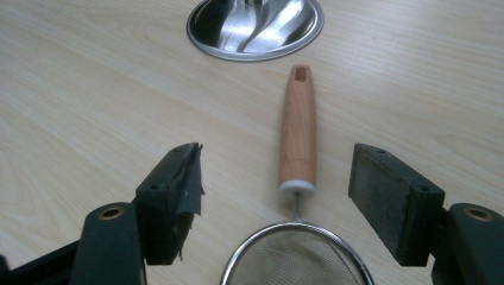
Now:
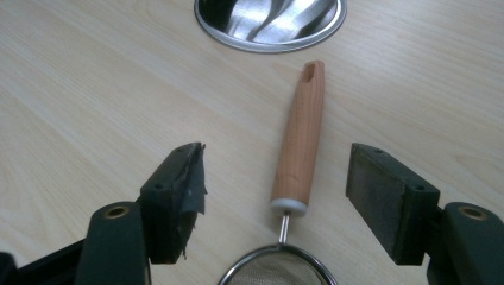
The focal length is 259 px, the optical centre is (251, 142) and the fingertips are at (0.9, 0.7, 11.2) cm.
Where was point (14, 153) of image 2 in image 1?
[28, 166]
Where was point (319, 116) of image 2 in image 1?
[313, 112]
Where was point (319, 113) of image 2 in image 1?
[313, 109]
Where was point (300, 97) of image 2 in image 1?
[297, 95]
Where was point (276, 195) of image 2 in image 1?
[285, 178]
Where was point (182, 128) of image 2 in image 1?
[181, 132]
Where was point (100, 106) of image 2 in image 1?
[105, 119]
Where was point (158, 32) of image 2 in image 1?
[155, 52]
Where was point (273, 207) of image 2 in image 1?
[283, 189]
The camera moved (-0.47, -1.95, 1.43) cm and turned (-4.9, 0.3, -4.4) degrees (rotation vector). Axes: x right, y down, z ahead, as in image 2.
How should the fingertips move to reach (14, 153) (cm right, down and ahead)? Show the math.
Same point in image 1: (28, 166)
Lens distortion: small
Without the rotation = (28, 166) rotated by (4.9, -0.3, 4.4) degrees = (26, 127)
Shift in y = 127 − 153 = -26 px
Pixels from centre = 127 − 142 = -15 px
Depth = (focal length × move down − pixels from centre × move ahead) ÷ shift = (259 × (-1.95) − (-15) × 1.43) ÷ (-26) = (-505.05 − (-21.45)) ÷ (-26) = -483.6 ÷ (-26) = 18.6 cm
Right of the camera ≈ -17.2 cm
Down from the camera ≈ 0.8 cm
From the fingertips = (right, down, depth) − fingertips = (-17.2, 0.8, 18.6) − (0.9, 0.7, 11.2) = (-18.1, 0.1, 7.4) cm
Between the fingers? no
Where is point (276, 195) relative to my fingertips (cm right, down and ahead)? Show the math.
Same point in image 1: (285, 178)
Lens distortion: small
Without the rotation = (285, 178) rotated by (4.9, -0.3, 4.4) degrees = (281, 158)
Shift in y = 158 − 195 = -37 px
Pixels from centre = 158 − 142 = 16 px
Depth = (focal length × move down − pixels from centre × move ahead) ÷ shift = (259 × (-1.95) − 16 × 1.43) ÷ (-37) = (-505.05 − 22.88) ÷ (-37) = -527.93 ÷ (-37) = 14.3 cm
Right of the camera = (x − centre x) × depth ÷ focal length = (276 − 251) × 14.3 ÷ 259 = 1.4 cm
Down from the camera = (y − centre y) × depth ÷ focal length = (195 − 142) × 14.3 ÷ 259 = 2.9 cm
From the fingertips = (right, down, depth) − fingertips = (1.4, 2.9, 14.3) − (0.9, 0.7, 11.2) = (0.5, 2.2, 3.1) cm
Between the fingers? no
